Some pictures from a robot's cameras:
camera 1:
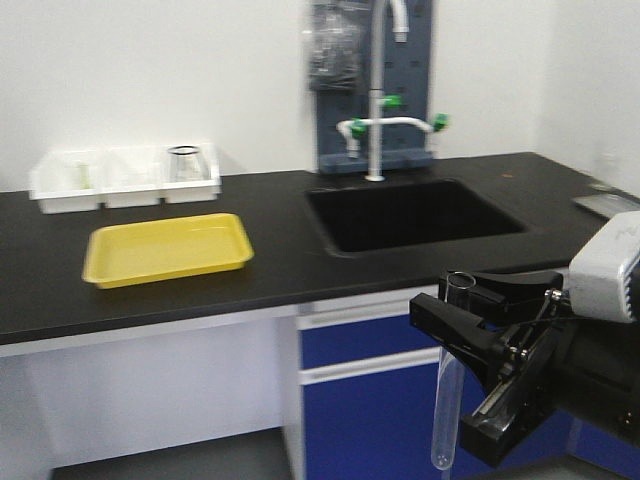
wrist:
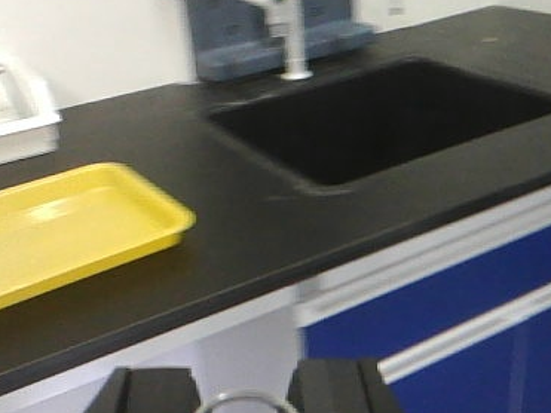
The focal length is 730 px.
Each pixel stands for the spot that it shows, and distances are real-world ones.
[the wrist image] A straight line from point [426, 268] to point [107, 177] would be 0.45 m long.
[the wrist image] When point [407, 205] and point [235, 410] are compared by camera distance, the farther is point [407, 205].
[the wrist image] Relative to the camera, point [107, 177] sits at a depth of 1.02 m.
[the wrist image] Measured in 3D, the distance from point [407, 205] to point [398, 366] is 0.23 m.
